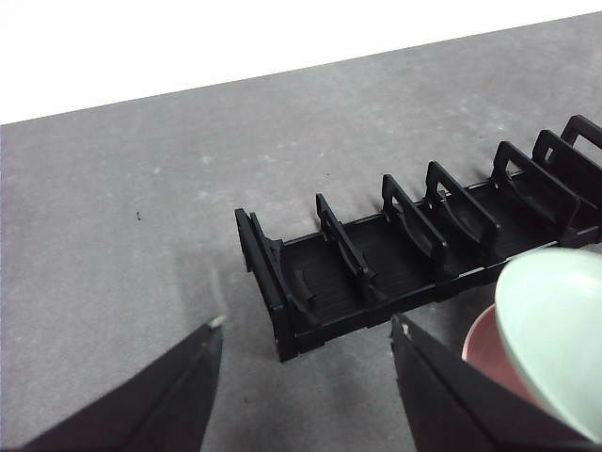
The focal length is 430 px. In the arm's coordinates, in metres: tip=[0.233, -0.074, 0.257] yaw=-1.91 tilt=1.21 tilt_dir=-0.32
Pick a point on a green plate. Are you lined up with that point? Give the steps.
Green plate: at (555, 329)
Spot straight below the gripper: below the picture
Error right in the picture ≈ 0.162 m
Error up in the picture ≈ 0.104 m
Picture right, in the arm's axes = (cos(yaw), sin(yaw)) = (cos(-1.91), sin(-1.91)) = (-0.333, -0.943)
Picture up, in the arm's axes = (-sin(yaw), cos(yaw)) = (0.943, -0.333)
Move = error right * picture right + error up * picture up = 0.162 * (-0.333, -0.943) + 0.104 * (0.943, -0.333) = (0.044, -0.187) m
New position = tip + move = (0.233, -0.074) + (0.044, -0.187) = (0.277, -0.261) m
Distance to move = sqrt(0.044^2 + (-0.187)^2) = 0.192 m
Lined up (within 0.02 m)? 0.192 >= 0.02, so no
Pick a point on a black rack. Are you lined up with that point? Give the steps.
Black rack: at (415, 236)
Spot straight below the gripper: below the picture
Error right in the picture ≈ 0.094 m
Error up in the picture ≈ 0.239 m
Picture right, in the arm's axes = (cos(yaw), sin(yaw)) = (cos(-1.91), sin(-1.91)) = (-0.333, -0.943)
Picture up, in the arm's axes = (-sin(yaw), cos(yaw)) = (0.943, -0.333)
Move = error right * picture right + error up * picture up = 0.094 * (-0.333, -0.943) + 0.239 * (0.943, -0.333) = (0.194, -0.168) m
New position = tip + move = (0.233, -0.074) + (0.194, -0.168) = (0.427, -0.242) m
Distance to move = sqrt(0.194^2 + (-0.168)^2) = 0.257 m
Lined up (within 0.02 m)? 0.257 >= 0.02, so no
